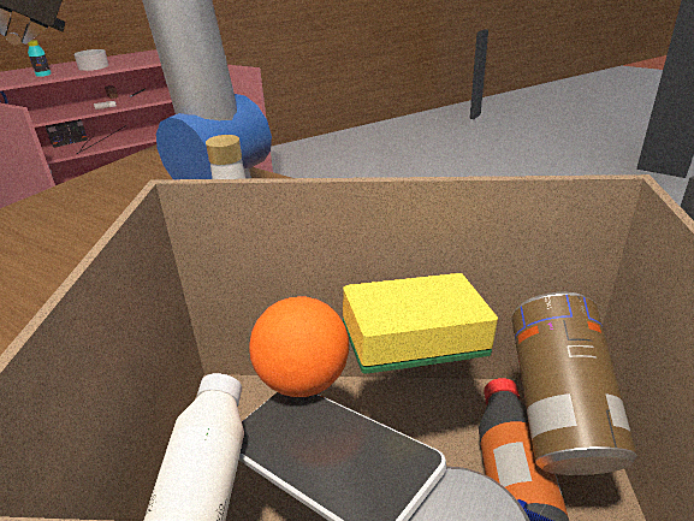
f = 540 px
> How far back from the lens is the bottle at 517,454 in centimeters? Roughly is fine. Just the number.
41
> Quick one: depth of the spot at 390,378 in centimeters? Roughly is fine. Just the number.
55
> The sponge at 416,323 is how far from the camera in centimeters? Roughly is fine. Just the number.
38
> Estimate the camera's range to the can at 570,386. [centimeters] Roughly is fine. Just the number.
38
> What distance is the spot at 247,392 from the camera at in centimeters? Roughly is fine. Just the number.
54
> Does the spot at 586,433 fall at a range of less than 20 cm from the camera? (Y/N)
N
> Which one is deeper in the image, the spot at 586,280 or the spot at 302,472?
spot at 586,280
